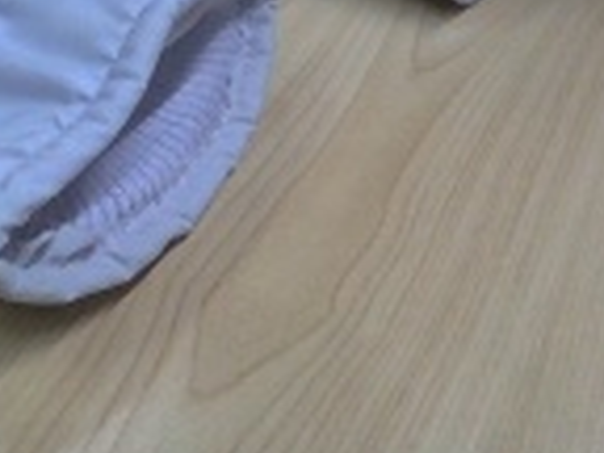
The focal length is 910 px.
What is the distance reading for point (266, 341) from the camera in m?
0.17

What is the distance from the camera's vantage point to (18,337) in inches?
6.32

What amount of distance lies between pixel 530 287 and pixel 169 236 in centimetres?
7.5

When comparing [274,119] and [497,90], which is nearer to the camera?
[274,119]

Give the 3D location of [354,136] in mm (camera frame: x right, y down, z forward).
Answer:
(12, -22, 225)

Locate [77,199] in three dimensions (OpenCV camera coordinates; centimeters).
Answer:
(-4.1, -0.5, 16.3)

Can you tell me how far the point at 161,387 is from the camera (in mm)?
156

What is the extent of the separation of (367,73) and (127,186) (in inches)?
3.82

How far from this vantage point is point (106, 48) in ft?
0.55

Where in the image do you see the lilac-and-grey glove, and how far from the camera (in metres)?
[136,106], 0.177 metres

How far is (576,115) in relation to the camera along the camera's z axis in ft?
0.81

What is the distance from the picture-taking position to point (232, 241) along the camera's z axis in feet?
0.62

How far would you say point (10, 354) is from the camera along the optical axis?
0.516ft

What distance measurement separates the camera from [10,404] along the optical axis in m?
0.15

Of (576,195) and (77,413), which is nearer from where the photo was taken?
(77,413)

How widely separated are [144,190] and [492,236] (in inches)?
3.03

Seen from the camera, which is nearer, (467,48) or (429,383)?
(429,383)
